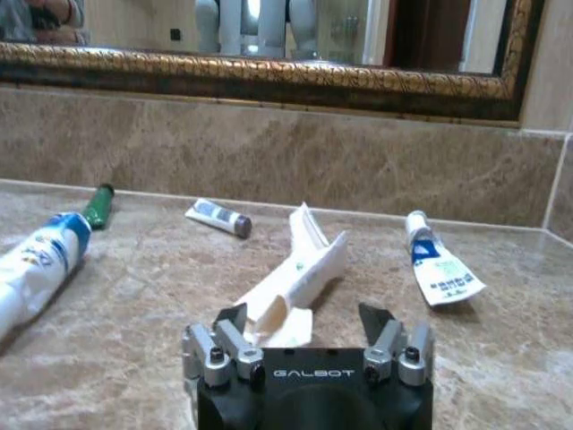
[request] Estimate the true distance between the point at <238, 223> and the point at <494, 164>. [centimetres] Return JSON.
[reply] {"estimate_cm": 42.2}
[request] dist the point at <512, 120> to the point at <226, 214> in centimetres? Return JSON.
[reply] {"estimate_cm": 46.4}
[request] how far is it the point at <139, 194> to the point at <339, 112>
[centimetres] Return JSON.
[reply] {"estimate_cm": 36.2}
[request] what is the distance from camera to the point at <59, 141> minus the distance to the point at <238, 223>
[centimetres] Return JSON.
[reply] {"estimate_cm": 12.4}
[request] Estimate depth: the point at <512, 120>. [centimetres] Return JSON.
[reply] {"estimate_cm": 46.5}
